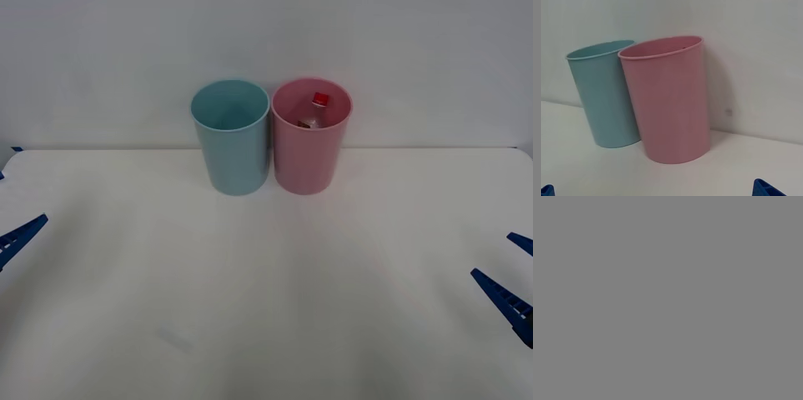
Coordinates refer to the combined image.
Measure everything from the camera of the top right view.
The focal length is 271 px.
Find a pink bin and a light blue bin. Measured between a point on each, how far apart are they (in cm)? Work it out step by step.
Pink bin: pixel (670, 98), depth ≈ 47.2 cm
Light blue bin: pixel (606, 95), depth ≈ 57.3 cm
Gap in the image plane ≈ 13.0 cm
Depth gap = 57.3 - 47.2 = 10.1 cm
Total distance = √(gap in the image plane² + depth gap²) = √(13.0² + 10.1²) = 16.5 cm
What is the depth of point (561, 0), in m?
0.76
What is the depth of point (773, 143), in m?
0.54
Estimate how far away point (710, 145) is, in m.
0.58
